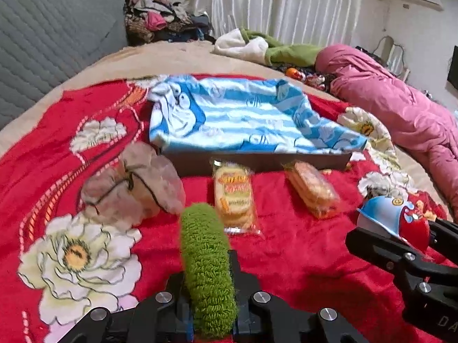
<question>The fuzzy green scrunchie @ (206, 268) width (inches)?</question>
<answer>0.7 inches</answer>
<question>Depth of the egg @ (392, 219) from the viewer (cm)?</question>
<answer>10.1 centimetres</answer>
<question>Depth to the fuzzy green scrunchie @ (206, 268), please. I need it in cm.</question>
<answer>7.7 centimetres</answer>
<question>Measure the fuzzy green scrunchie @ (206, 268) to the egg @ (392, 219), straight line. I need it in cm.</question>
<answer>11.8 centimetres</answer>
